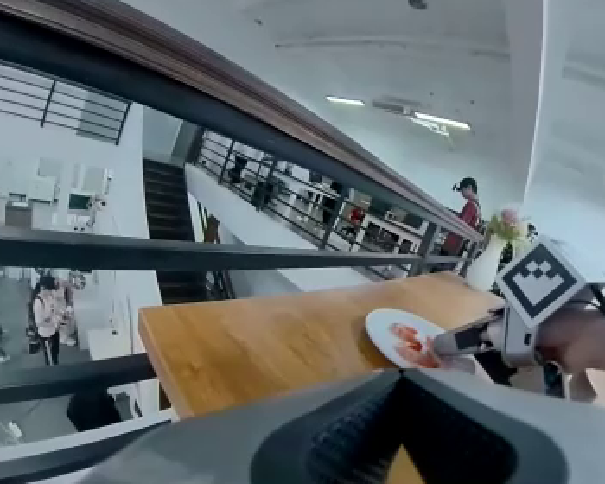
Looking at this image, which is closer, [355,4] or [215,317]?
[215,317]

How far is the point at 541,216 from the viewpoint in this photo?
11.449 feet

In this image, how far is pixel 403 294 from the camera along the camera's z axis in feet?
1.577

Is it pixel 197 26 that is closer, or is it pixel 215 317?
pixel 215 317

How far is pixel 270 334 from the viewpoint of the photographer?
9.89 inches

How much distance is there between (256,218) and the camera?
3.869 meters

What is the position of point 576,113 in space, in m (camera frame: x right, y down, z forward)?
(3.710, -1.914, 2.096)

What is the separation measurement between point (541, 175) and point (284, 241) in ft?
15.921

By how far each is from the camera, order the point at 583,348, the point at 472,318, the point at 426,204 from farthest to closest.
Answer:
1. the point at 426,204
2. the point at 472,318
3. the point at 583,348

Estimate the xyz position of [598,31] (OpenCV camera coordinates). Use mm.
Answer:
(2672, -2172, 998)

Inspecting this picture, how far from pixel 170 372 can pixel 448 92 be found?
5.215m

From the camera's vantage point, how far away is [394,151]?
17.941 feet

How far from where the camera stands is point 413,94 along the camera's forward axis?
4515 mm

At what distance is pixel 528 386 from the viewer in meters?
0.167

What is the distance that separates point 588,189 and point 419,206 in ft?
17.285

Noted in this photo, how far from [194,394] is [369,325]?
20.0 centimetres

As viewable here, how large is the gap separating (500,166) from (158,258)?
5.871m

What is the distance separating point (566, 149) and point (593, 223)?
5.025 feet

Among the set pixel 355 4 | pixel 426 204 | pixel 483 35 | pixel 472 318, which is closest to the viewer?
pixel 472 318

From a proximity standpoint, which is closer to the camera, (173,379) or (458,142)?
(173,379)

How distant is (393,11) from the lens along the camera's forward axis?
2.737 meters

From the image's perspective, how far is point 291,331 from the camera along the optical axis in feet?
0.870

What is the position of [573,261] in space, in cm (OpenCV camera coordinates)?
(22.1, 2.0, 14.1)
